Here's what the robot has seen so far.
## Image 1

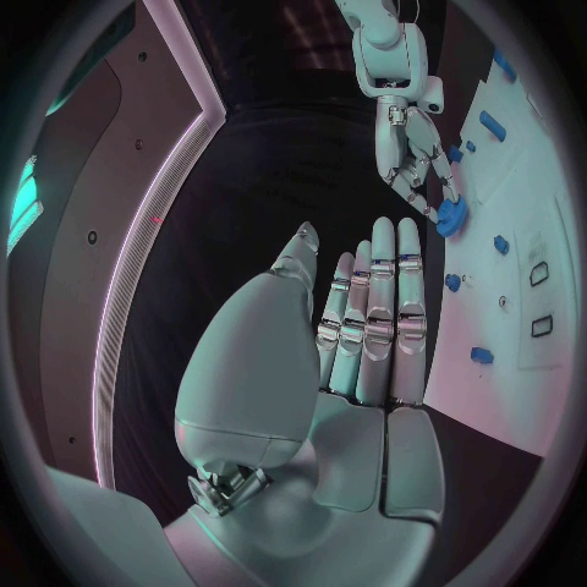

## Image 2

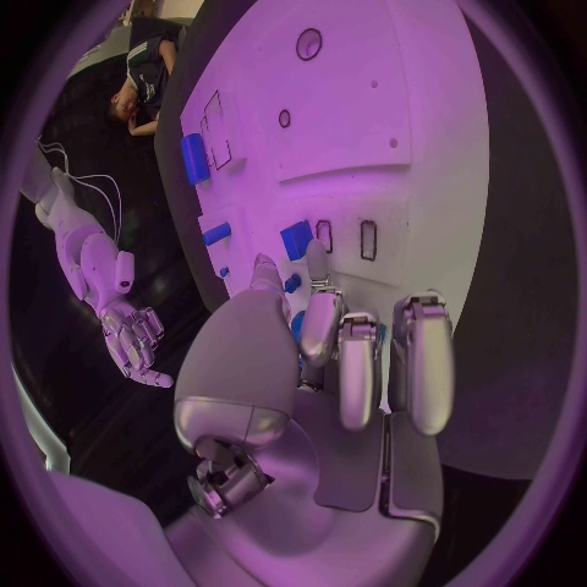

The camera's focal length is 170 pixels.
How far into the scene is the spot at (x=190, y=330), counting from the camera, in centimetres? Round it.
97 cm
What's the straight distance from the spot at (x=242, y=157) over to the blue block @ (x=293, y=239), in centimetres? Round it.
10 cm
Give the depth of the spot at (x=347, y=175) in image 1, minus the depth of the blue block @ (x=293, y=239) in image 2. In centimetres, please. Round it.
62 cm
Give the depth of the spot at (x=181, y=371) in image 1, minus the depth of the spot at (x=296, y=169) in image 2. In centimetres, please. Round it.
56 cm
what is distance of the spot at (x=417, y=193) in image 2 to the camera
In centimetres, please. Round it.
8 cm
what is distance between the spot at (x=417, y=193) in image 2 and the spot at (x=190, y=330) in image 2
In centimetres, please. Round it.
121 cm
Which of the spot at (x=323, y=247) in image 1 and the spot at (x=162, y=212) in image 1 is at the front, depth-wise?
The spot at (x=323, y=247) in image 1
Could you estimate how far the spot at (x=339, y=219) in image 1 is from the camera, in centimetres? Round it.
70 cm
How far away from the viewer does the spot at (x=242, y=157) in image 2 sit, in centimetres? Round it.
15 cm
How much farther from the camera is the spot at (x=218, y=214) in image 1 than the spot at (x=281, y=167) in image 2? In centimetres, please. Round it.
73 cm
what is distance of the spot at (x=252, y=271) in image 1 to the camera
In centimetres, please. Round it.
72 cm
